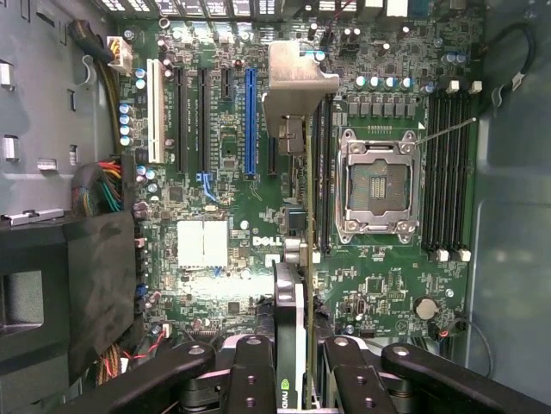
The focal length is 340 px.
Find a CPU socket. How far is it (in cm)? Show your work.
Position in the image: (379, 185)
Endpoints: (376, 233), (378, 141)
Span in the image = sqrt((378 - 376)^2 + (233 - 141)^2) = 92 px
Physical span ≈ 8.3 cm
Distance from the camera = focal length * physical span / span in the image = 340 * 8.3 / 92 = 30.7 cm
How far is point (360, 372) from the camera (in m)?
0.09
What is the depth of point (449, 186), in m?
0.31
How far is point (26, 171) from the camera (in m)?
0.19
